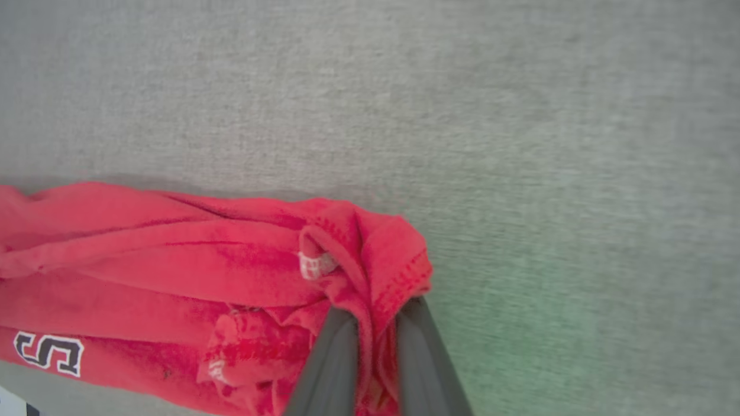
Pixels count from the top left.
camera proximity the garment at (140,262) vs the point at (83,76)	the garment at (140,262)
viewer distance to the point at (382,141)	111 mm
distance from camera to the point at (453,183)	105 mm
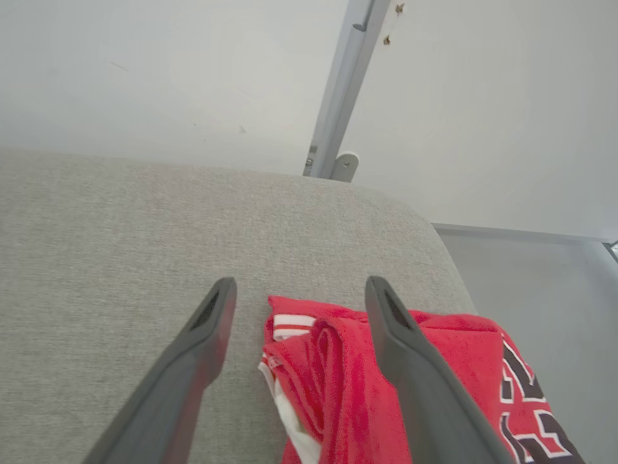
camera proximity the metal post at (342,91) vs the garment at (333,361)	the garment
viewer distance to the point at (332,339)	180 mm
distance from camera to the point at (248,205)	330 mm
